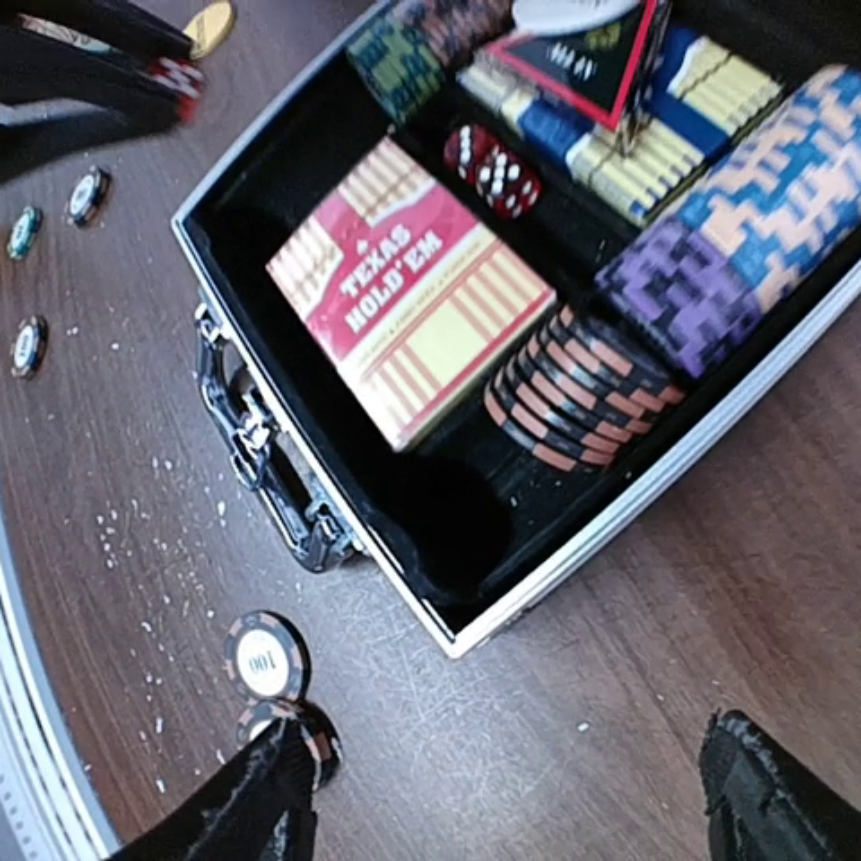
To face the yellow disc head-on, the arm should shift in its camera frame up.
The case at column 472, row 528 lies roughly 9cm from the fingertips.
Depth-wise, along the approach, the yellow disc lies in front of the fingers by 30cm.
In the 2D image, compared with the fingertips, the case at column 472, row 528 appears higher.
